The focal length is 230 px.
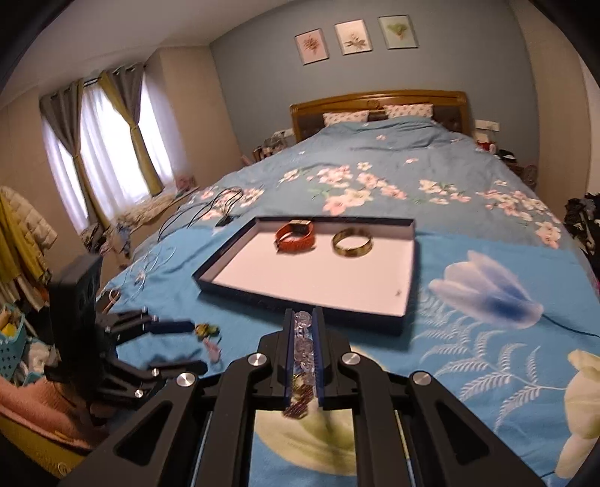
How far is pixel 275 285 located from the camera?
0.312 meters

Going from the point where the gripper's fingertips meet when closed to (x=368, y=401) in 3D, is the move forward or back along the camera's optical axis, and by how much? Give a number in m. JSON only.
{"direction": "back", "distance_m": 0.070}

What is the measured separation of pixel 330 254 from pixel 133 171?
268.9 cm

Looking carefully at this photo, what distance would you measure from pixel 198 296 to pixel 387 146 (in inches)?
53.22

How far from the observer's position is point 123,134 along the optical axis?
1686 mm

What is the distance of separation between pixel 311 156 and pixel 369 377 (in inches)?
46.47

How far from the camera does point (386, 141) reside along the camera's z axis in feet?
4.435

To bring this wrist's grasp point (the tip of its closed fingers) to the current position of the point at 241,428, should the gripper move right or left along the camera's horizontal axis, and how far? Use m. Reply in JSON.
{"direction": "left", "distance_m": 0.018}

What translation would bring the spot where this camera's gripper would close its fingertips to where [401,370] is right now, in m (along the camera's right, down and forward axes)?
(0.088, 0.063, 0.045)

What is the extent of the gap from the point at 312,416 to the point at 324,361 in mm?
121

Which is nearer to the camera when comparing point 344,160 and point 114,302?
point 114,302

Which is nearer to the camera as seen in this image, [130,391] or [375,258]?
[130,391]

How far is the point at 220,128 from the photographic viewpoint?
2.459m

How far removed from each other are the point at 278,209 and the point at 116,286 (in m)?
0.492

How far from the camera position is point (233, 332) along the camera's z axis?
25.9 cm

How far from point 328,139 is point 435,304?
67.46 inches

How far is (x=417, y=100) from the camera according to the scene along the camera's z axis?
1.483 m

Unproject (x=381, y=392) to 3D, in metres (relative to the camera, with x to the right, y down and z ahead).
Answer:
(0.026, 0.043, 0.062)

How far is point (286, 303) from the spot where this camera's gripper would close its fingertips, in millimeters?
120

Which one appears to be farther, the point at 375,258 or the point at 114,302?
the point at 114,302

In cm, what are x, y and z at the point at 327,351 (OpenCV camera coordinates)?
(1.0, 3.8, 8.8)

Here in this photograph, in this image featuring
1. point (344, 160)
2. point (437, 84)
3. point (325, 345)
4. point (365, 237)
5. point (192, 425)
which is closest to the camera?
point (192, 425)

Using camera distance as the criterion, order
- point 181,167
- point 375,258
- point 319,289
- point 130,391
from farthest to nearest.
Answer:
point 181,167
point 375,258
point 319,289
point 130,391

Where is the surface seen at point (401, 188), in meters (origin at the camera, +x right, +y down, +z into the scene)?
(0.345, -0.249, 0.721)

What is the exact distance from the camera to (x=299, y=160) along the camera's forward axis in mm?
1135

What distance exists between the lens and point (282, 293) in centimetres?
29.5

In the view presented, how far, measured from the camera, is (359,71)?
1608 millimetres
